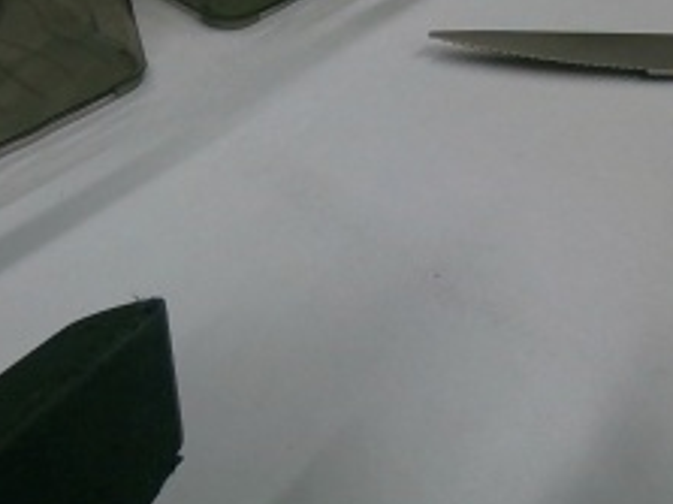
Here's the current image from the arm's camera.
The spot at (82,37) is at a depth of eighteen centimetres.
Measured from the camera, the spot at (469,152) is eighteen centimetres away.
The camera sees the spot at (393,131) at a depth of nineteen centimetres.
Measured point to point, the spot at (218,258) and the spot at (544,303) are eight centimetres apart.
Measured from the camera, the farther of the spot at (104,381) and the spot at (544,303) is the spot at (544,303).
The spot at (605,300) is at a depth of fifteen centimetres.
